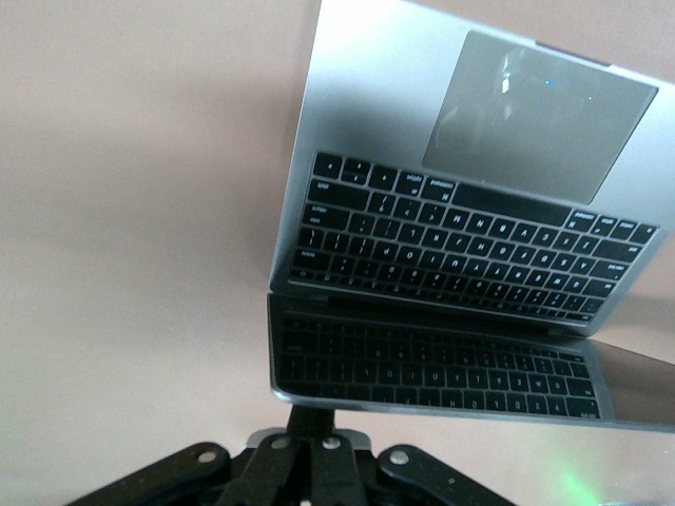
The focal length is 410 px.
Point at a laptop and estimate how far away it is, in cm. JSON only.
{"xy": [477, 210], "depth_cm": 29.4}
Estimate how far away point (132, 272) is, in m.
0.304
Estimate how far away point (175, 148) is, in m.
0.258
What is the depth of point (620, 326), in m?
0.375
